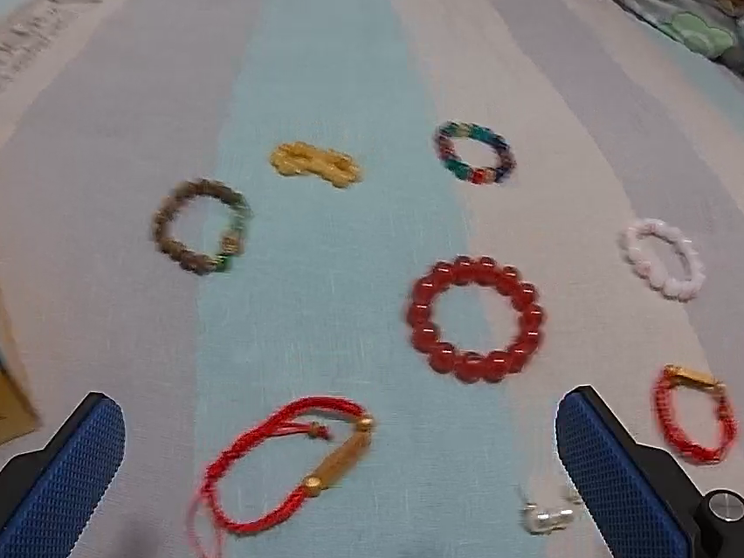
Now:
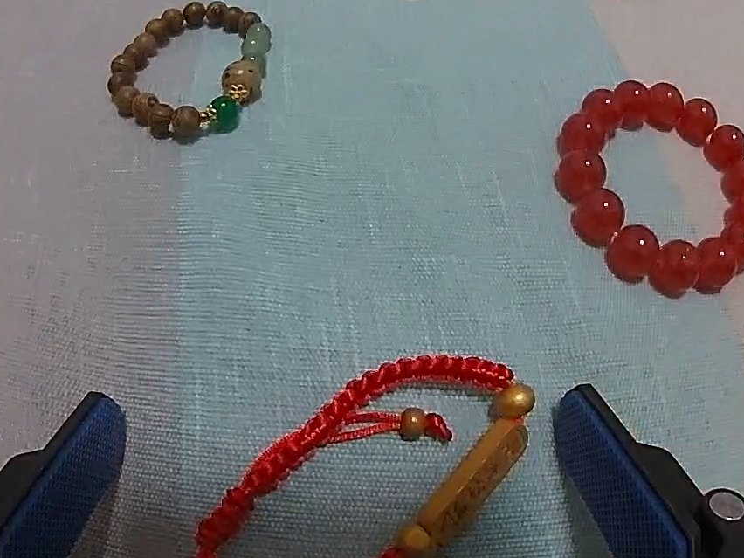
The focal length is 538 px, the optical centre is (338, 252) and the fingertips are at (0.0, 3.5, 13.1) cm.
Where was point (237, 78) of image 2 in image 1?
[230, 240]
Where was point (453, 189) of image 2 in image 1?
[349, 314]
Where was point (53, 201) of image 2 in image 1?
[120, 296]
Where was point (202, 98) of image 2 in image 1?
[209, 248]
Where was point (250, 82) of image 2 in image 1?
[238, 244]
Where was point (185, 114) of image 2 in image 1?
[201, 259]
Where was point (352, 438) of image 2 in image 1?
[283, 434]
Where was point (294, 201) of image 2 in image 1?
[260, 313]
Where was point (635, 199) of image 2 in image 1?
[452, 327]
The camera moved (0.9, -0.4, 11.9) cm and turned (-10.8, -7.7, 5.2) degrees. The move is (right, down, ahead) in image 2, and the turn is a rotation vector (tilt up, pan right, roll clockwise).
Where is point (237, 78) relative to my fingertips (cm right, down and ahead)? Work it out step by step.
Same point in image 1: (230, 240)
Lens distortion: too large to triangulate
Estimated depth ≈ 15.0 cm
Right of the camera ≈ -3.0 cm
Down from the camera ≈ -5.1 cm
From the fingertips = (right, down, depth) − fingertips = (-3.0, -5.1, 15.0) − (0.0, 3.5, 13.1) = (-3.0, -8.6, 1.9) cm
If I closed now, would that point be between the fingertips? no
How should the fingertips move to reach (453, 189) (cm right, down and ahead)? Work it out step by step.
Same point in image 1: (349, 314)
Lens distortion: too large to triangulate
Estimated depth ≈ 13.8 cm
Right of the camera = (x − centre x) × depth ÷ focal length = (453 − 338) × 13.8 ÷ 538 = 2.9 cm
Down from the camera = (y − centre y) × depth ÷ focal length = (189 − 252) × 13.8 ÷ 538 = -1.6 cm
From the fingertips = (right, down, depth) − fingertips = (2.9, -1.6, 13.8) − (0.0, 3.5, 13.1) = (2.9, -5.1, 0.7) cm
If I closed now, would that point be between the fingertips? no
